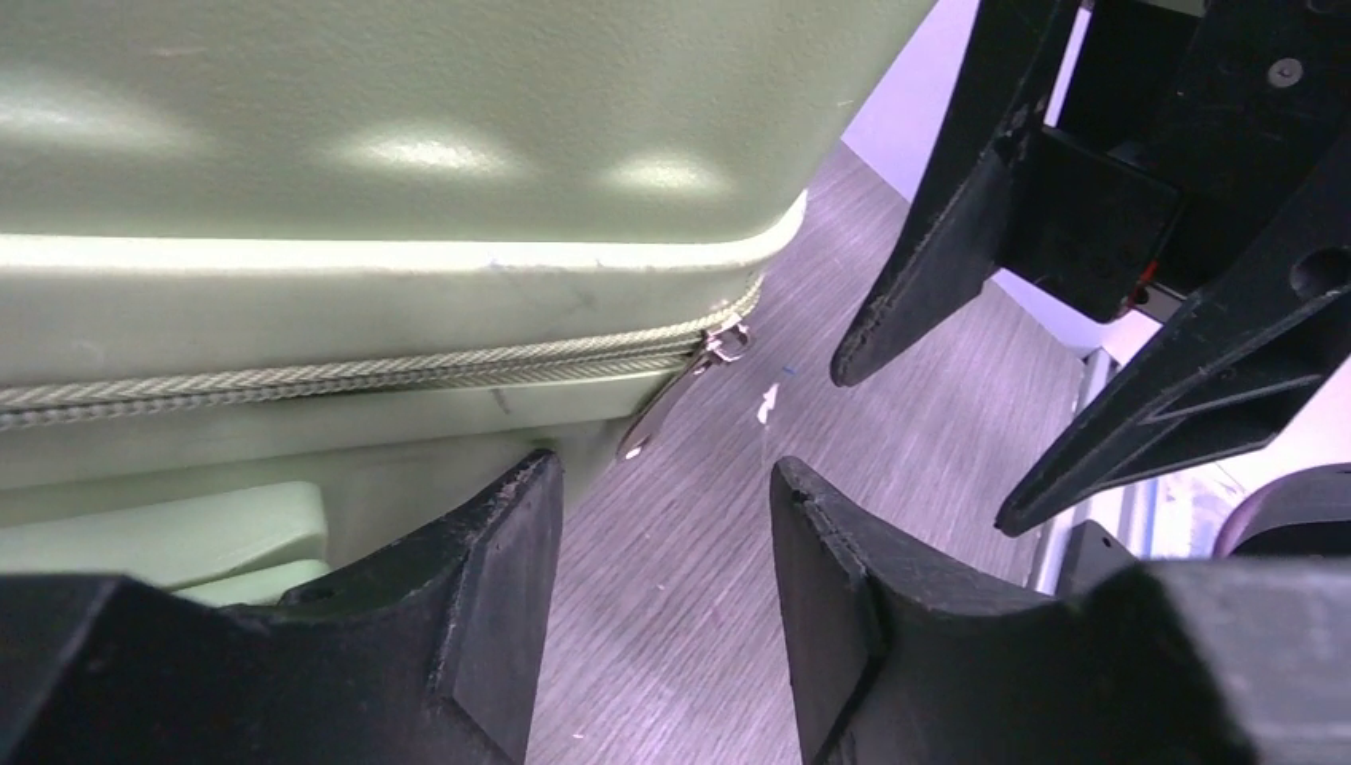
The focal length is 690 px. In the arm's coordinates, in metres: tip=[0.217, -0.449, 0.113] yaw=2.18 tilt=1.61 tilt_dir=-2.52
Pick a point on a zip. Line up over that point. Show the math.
Zip: at (639, 351)
Spot straight below the gripper: (663, 469)
Error right in the image ≈ -0.021 m
Error up in the image ≈ -0.006 m, ignoring height (the point only appears above the landing spot because of the viewpoint)
Image right, in the arm's axes = (cos(yaw), sin(yaw)) = (cos(2.18), sin(2.18)) = (-0.572, 0.820)
Image up, in the arm's axes = (-sin(yaw), cos(yaw)) = (-0.820, -0.572)
Move = error right * image right + error up * image up = -0.021 * (-0.572, 0.820) + (-0.006) * (-0.820, -0.572) = (0.017, -0.014) m
New position = tip + move = (0.217, -0.449) + (0.017, -0.014) = (0.234, -0.463) m
Distance to move = sqrt(0.017^2 + (-0.014)^2) = 0.022 m
Already lined up (within 0.02 m)? 0.022 >= 0.02, so no
